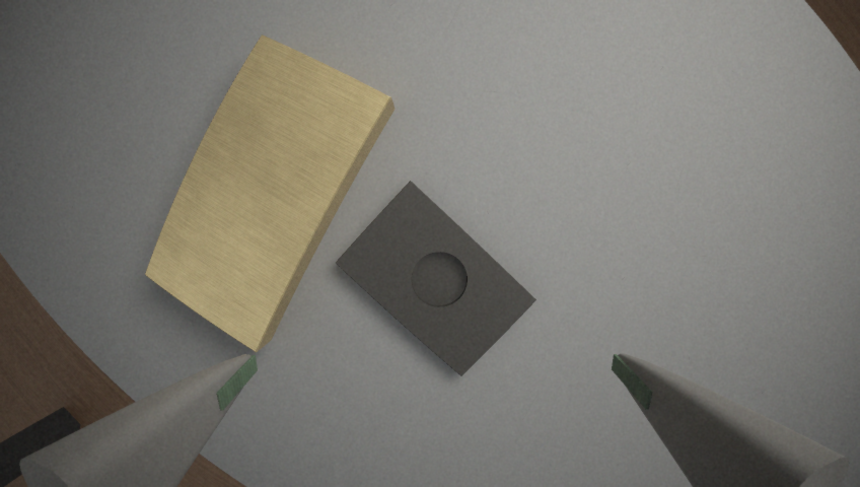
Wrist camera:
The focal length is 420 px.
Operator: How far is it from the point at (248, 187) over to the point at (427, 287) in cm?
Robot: 12.9 centimetres
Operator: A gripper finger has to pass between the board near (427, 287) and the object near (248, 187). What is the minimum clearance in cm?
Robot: 1.6 centimetres
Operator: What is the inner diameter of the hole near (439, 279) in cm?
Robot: 3.5 centimetres
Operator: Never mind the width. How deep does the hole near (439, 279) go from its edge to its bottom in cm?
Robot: 0.6 centimetres
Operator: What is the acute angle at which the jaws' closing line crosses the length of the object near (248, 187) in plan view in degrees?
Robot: 60°
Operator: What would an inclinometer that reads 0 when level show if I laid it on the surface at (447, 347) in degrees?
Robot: 0°
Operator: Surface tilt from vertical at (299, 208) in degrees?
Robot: 90°
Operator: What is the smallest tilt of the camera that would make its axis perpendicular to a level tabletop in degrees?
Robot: 4°
